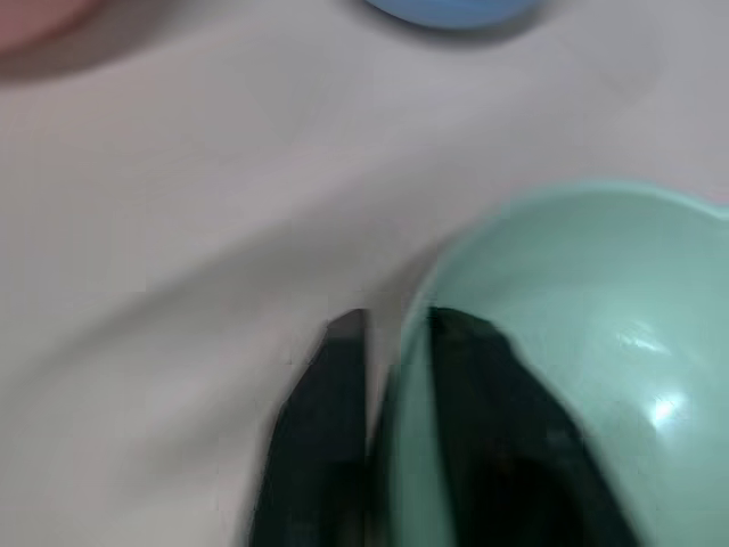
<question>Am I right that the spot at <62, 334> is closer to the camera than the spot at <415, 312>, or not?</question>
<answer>no</answer>
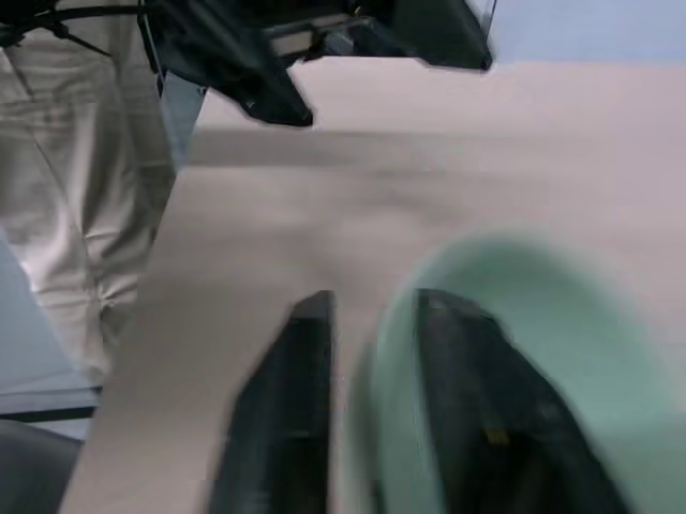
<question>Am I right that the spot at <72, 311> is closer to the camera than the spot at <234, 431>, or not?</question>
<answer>no</answer>
